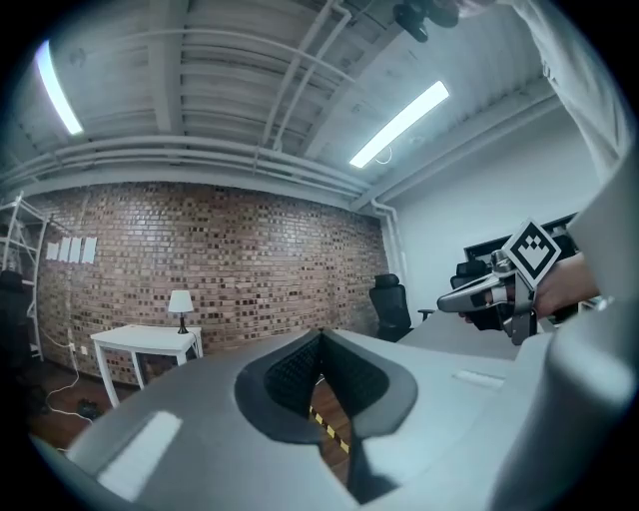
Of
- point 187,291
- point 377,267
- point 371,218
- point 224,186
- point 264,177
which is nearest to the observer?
point 187,291

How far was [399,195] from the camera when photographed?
2548 mm

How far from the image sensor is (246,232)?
1632 millimetres

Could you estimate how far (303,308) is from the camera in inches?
69.17

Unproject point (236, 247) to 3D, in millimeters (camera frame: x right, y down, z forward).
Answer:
(-915, -77, 1535)

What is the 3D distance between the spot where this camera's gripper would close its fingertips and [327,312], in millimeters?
1951

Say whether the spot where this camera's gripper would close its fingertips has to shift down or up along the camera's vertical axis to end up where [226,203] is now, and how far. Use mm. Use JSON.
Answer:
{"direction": "up", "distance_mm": 662}

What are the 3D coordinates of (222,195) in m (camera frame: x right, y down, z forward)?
(-1.173, -0.715, 1.570)

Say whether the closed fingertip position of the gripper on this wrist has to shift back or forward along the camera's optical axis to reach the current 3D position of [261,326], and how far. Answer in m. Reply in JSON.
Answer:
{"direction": "forward", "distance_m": 1.355}

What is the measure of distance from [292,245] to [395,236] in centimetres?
188.5

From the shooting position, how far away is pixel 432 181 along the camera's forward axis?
2008 millimetres

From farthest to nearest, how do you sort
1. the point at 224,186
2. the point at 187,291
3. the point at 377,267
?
1. the point at 377,267
2. the point at 224,186
3. the point at 187,291

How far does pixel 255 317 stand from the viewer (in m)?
1.460

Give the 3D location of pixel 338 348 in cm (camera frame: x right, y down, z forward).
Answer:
(1.3, 6.0, 8.6)

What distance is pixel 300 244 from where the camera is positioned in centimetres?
195.4

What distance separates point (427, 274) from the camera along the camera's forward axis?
210.0 centimetres

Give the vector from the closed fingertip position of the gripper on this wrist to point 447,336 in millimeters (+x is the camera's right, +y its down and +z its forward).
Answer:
(679, 390, 485)

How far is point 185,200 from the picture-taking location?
132.5 centimetres

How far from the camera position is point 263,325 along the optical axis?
147.7 centimetres

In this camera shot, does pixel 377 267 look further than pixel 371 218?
No

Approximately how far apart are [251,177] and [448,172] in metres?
2.986

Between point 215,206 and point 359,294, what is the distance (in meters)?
2.341

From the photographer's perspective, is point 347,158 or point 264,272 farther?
point 347,158

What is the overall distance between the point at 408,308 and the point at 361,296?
93.1cm

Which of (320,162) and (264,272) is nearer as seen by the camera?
(264,272)

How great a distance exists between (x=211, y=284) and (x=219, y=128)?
1.848m

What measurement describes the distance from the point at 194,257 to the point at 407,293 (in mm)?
3049
